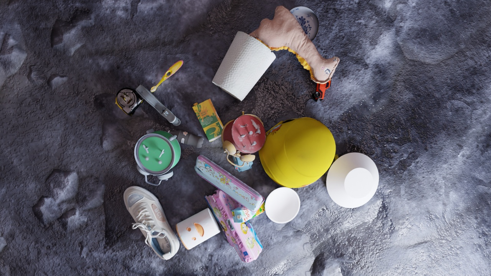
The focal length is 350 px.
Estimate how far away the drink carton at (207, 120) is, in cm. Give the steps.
Opposite edges: (196, 102), (215, 140)
Actual span ≈ 12.5 cm
Span in pixels = √((215 - 196)² + (140 - 102)²) = 42 px
Depth = focal length × actual span / span in pixels = 350 × 12.5 / 42 = 104.2 cm
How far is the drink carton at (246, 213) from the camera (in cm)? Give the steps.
Opposite edges: (232, 216), (264, 209)
Actual span ≈ 9.6 cm
Span in pixels = √((264 - 232)² + (216 - 209)²) = 33 px
Depth = focal length × actual span / span in pixels = 350 × 9.6 / 33 = 101.8 cm
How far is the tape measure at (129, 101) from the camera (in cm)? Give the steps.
Opposite edges: (119, 90), (136, 108)
Actual span ≈ 7.5 cm
Span in pixels = √((136 - 119)² + (108 - 90)²) = 25 px
Depth = focal length × actual span / span in pixels = 350 × 7.5 / 25 = 105.0 cm
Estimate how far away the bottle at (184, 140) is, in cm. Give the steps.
Opposite edges: (168, 132), (203, 142)
Actual span ≈ 11.0 cm
Span in pixels = √((203 - 168)² + (142 - 132)²) = 36 px
Depth = focal length × actual span / span in pixels = 350 × 11.0 / 36 = 106.9 cm
